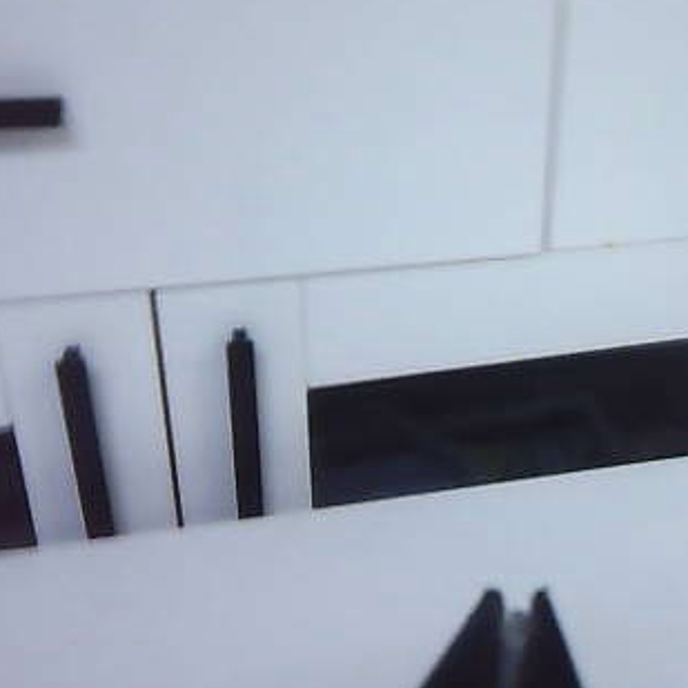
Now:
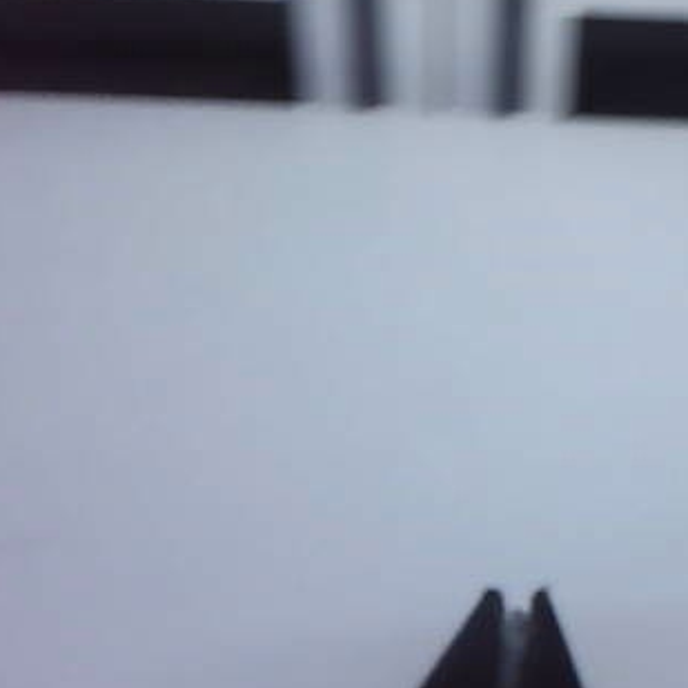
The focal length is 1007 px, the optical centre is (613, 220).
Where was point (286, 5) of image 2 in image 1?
[15, 437]
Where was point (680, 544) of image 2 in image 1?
out of view
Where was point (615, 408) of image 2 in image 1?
out of view
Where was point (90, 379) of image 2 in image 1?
out of view
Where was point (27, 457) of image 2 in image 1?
out of view
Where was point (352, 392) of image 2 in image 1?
out of view
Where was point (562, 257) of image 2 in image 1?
out of view
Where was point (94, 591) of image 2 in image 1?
out of view
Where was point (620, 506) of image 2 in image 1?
out of view
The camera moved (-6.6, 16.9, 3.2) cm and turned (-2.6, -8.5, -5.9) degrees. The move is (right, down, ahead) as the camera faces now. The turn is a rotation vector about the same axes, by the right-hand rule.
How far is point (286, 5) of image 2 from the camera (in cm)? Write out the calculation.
In image 1: (15, 437)
Lens distortion: small
Corrected for the turn = (15, 437) rotated by (2.6, 8.5, 5.9) degrees = (190, 326)
Disparity in y = 326 - 5 = 321 px
Pixels from centre = 326 - 220 = 106 px
Depth = (focal length · move down - pixels from centre · move ahead) / disparity = (1007 · 16.9 - 106 · 3.2) / 321 = (17018.3 - 339.2) / 321 = 16679.1 / 321 = 52.0 cm
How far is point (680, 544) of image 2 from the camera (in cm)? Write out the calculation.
In image 1: out of view, so can't triangulate
Estimated depth ≈ 27.3 cm
